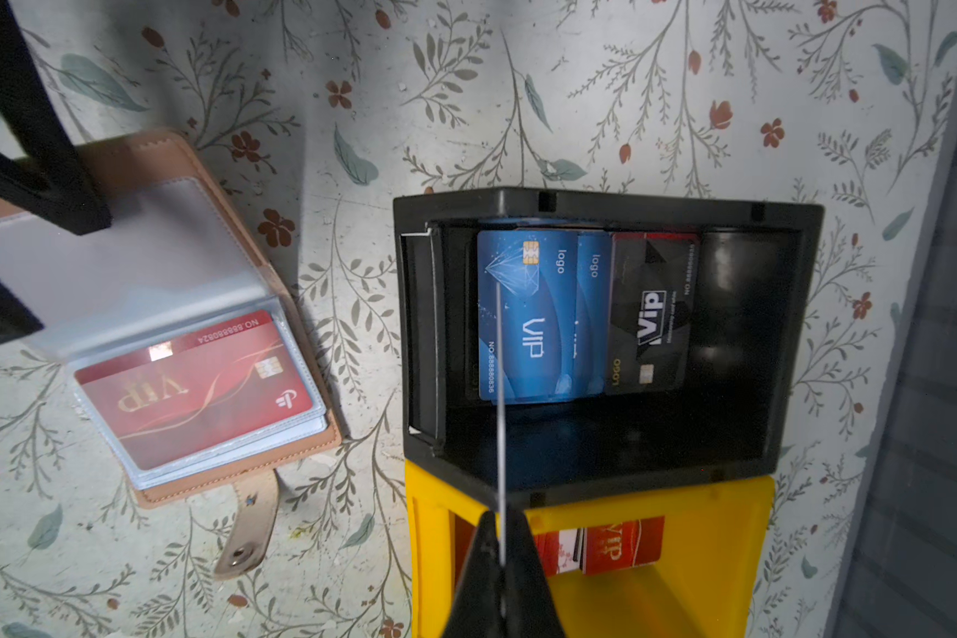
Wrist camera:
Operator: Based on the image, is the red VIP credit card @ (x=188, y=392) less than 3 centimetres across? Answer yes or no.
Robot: No
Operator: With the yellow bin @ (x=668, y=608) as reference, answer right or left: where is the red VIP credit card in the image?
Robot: Left
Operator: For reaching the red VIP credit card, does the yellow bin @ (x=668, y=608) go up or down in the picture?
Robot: Up
